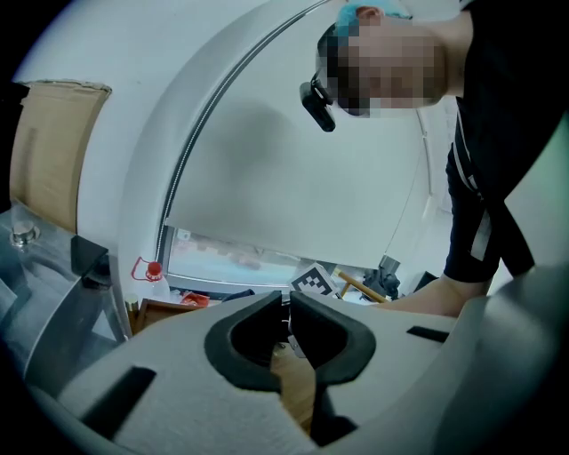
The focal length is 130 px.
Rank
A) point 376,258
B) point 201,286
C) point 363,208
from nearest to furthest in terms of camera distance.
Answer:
point 201,286, point 363,208, point 376,258

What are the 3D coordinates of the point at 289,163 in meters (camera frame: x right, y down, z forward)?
(0.013, -0.212, 0.431)

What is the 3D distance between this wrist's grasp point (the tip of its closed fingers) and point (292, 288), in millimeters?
112

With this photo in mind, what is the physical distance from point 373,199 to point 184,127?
3.191 ft

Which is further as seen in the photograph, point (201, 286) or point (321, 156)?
point (201, 286)

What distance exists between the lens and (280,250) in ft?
1.73

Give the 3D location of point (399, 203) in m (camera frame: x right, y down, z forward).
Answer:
(1.088, -0.222, 1.045)

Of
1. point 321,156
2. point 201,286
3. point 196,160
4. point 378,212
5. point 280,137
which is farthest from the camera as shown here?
point 378,212

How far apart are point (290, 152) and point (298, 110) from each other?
0.16m

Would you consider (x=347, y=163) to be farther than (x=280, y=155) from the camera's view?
Yes

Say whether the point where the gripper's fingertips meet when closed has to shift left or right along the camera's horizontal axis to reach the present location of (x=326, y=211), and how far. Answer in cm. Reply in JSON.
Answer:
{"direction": "right", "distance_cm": 17.6}

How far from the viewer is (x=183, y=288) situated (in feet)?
1.53

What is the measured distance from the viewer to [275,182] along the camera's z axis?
0.43 metres

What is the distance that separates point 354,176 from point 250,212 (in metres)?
0.53

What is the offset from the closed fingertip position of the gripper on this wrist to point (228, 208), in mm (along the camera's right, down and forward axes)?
(-178, -108, 275)

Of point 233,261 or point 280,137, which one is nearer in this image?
point 280,137

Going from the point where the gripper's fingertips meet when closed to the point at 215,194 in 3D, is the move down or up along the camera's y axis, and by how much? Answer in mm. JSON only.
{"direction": "up", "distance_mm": 146}

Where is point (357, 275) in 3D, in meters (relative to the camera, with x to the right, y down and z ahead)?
(0.871, 0.589, 1.452)

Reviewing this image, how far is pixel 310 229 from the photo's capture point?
569 mm

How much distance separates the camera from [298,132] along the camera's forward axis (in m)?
0.41

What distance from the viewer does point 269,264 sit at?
0.99 metres

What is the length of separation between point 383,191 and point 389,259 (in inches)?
59.22

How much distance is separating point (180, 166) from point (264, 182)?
0.821 feet

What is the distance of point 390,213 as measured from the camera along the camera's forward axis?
98.0cm

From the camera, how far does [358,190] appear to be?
0.66m

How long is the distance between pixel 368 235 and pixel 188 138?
107.7 centimetres

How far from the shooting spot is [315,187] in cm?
51.0
